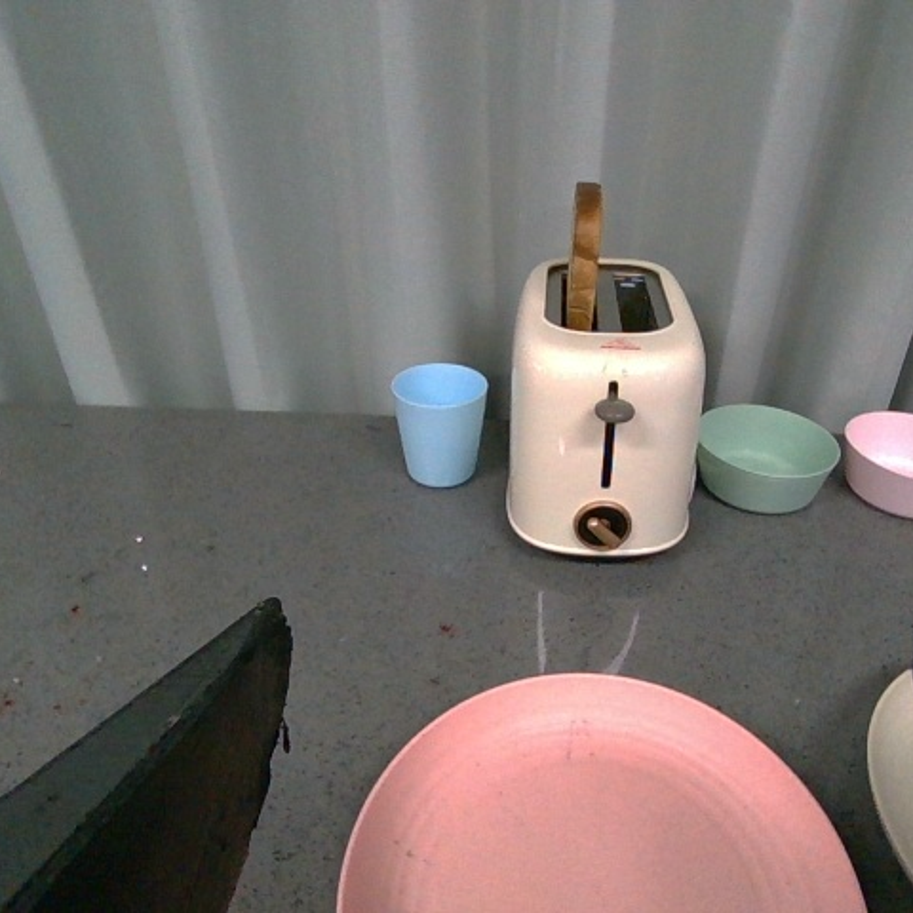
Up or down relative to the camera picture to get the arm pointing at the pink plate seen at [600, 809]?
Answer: down
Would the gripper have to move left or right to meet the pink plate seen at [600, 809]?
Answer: right
